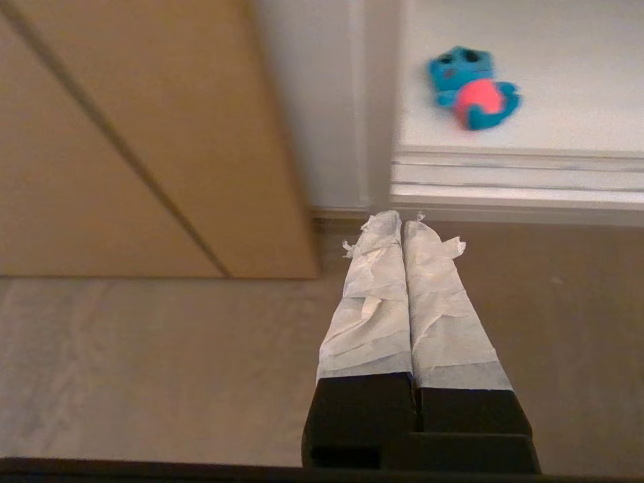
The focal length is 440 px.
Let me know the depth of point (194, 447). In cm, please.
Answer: Approximately 64.4 cm.
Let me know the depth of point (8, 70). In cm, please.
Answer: Approximately 35.3 cm.
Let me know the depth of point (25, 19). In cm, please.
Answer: Approximately 31.1 cm.
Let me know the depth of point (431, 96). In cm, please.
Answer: Approximately 78.4 cm.
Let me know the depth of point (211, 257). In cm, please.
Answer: Approximately 65.7 cm.
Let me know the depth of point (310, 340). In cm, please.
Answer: Approximately 69.0 cm.
